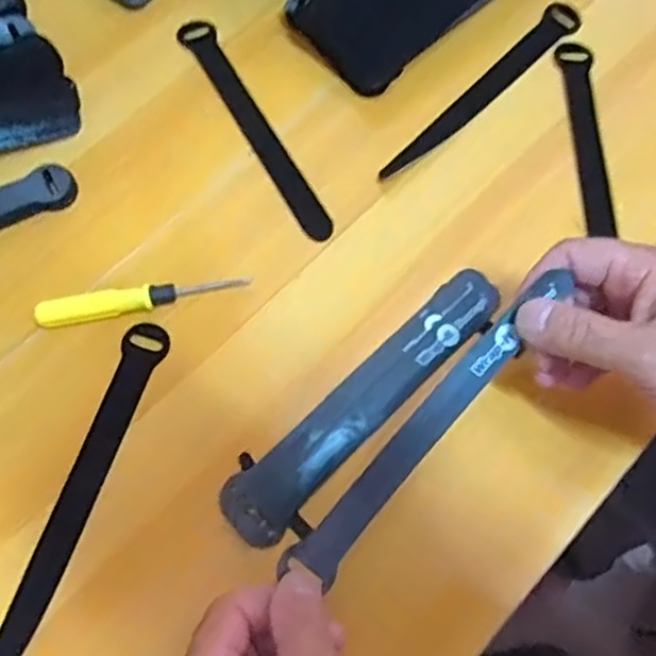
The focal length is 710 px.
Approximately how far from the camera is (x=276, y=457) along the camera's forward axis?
1.301 ft

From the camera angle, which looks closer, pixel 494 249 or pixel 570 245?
pixel 570 245

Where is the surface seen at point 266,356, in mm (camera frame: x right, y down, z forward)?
(-36, 17, 419)

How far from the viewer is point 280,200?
0.452 meters

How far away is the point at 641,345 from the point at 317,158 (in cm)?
24.4

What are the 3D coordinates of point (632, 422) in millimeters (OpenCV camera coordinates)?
(165, 51, 385)

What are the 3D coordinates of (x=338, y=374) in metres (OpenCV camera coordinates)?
(0.006, 0.027, 0.416)

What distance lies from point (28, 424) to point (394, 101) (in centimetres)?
30.5

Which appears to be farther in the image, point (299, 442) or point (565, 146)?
point (565, 146)

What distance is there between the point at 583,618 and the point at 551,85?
597 mm

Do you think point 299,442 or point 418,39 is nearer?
point 299,442

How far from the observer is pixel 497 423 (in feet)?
1.339

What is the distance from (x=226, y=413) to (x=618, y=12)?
384 mm

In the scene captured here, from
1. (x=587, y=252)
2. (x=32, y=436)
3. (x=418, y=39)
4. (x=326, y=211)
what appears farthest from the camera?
(x=418, y=39)

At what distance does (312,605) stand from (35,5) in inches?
19.66

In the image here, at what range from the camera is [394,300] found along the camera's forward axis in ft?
1.411

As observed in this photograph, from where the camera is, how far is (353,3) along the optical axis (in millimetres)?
546

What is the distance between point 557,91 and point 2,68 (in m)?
0.359

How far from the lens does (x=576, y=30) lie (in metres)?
0.497

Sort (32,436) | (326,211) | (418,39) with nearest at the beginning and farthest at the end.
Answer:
1. (32,436)
2. (326,211)
3. (418,39)

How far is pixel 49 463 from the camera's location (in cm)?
39.7

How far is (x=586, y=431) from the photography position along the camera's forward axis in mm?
394

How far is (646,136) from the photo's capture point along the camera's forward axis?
1.545 ft
